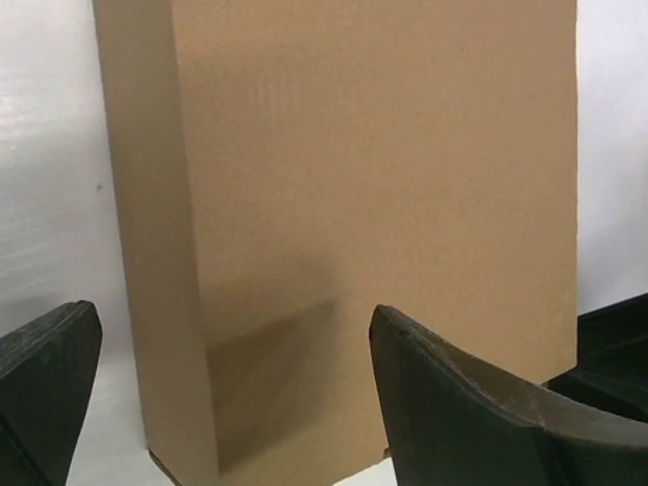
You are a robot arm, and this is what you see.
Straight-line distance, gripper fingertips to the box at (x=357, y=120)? 7.0 cm
